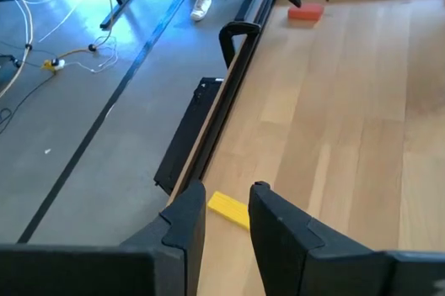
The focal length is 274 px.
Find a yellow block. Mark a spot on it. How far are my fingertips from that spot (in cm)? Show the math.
Where the fingertips would meet: at (227, 195), depth: about 11.0 cm
Yellow block: at (227, 209), depth: about 35.1 cm
Ahead = object depth - fingertip depth = 35.1 - 11.0 = 24.1 cm
Right of the fingertips: about 2.2 cm
Down from the fingertips: about 6.0 cm
Straight-line distance = sqrt(ahead^2 + right^2 + down^2) = sqrt(24.1^2 + 2.2^2 + 6.0^2) = 24.9 cm
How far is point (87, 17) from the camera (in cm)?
280.0
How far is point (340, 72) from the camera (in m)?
0.437
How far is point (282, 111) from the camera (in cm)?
42.7
